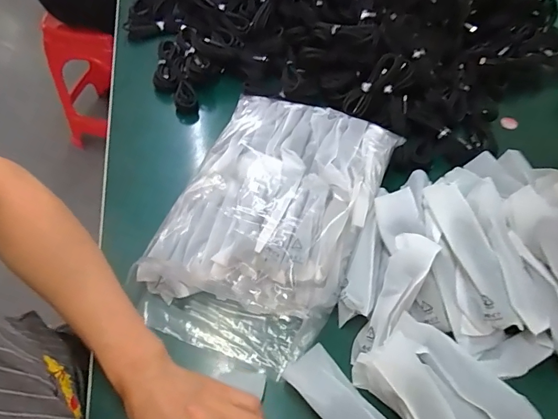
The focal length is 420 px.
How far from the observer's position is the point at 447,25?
2.208 ft

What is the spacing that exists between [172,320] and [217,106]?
1.154 feet

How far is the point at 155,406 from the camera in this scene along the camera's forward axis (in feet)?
1.076

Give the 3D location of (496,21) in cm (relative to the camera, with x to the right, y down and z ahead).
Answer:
(37.0, -31.8, 70.2)

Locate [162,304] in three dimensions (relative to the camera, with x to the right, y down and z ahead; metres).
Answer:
(-0.122, 0.099, 0.436)

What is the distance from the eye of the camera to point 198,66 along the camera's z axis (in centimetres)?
62.5

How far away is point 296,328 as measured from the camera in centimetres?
42.4

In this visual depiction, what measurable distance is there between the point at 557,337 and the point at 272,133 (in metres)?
0.361

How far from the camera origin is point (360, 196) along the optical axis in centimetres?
45.9

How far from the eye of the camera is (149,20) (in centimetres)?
72.7

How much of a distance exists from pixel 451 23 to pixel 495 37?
8.2cm

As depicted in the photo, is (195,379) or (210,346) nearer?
(195,379)

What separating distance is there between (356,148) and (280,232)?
15.4 centimetres

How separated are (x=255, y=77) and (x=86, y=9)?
80.6 centimetres

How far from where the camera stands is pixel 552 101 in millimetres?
763

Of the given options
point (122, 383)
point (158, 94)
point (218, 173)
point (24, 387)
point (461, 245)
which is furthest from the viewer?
point (158, 94)

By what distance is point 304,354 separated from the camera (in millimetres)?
391

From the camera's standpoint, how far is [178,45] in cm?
67.3

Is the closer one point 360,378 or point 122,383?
point 122,383

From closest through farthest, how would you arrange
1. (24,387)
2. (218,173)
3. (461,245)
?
(24,387) → (461,245) → (218,173)

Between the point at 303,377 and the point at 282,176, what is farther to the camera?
the point at 282,176

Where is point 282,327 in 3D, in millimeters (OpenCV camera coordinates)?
(4, 121, 425)

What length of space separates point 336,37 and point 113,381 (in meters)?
0.507
